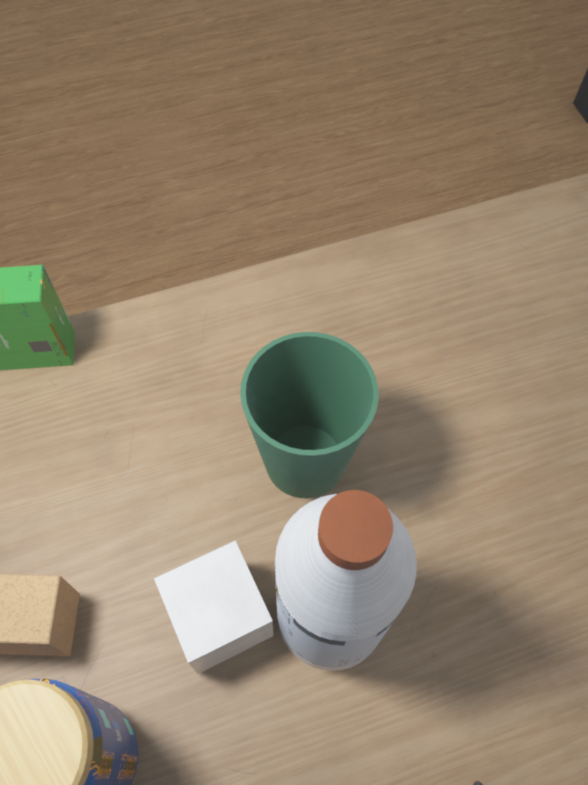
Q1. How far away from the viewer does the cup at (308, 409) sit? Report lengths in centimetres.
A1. 50.7

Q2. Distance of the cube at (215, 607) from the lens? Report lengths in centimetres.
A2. 42.3

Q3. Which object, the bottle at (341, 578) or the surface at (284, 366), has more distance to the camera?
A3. surface at (284, 366)

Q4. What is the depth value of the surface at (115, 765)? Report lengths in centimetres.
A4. 37.2

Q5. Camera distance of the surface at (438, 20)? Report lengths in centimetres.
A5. 196.7

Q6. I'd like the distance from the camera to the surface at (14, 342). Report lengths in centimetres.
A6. 51.3

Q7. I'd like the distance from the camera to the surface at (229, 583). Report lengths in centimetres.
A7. 42.9

